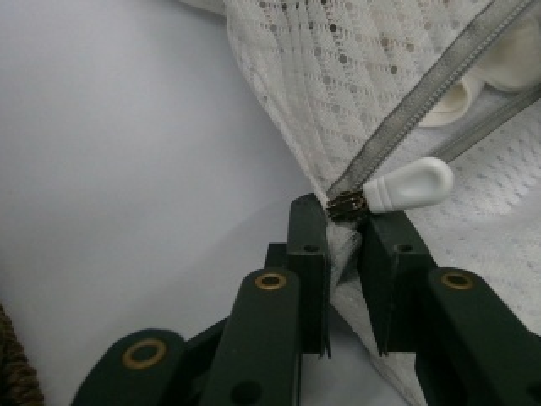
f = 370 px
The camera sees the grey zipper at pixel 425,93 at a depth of 3.2 inches.
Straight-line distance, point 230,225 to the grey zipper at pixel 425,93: 2.7 inches.
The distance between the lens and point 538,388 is 1.7 inches.
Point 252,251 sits 4.5 inches from the camera.
